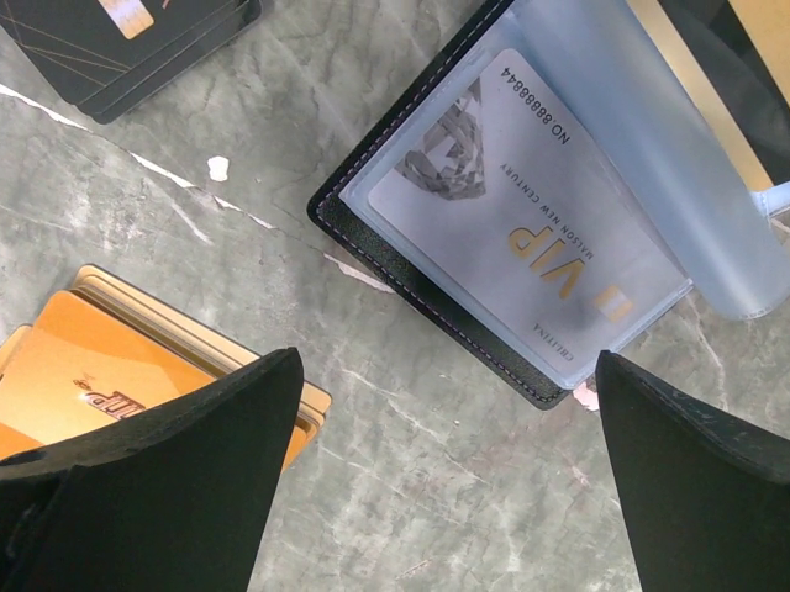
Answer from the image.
**Question:** Which side of the orange-gold card at x=90, y=373 is its near side to the gripper, left or right, as the camera sees it? Answer in JSON.
**Answer:** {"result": "right"}

**Question:** If the camera rolled a full turn around its lens axis, which side of the image would the black card at x=83, y=37 be on, right or left? Answer in JSON.
**Answer:** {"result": "left"}

**Question:** Would rotating the camera to the right push the black card at x=83, y=37 further from the centre of view? Answer in JSON.
**Answer:** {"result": "yes"}

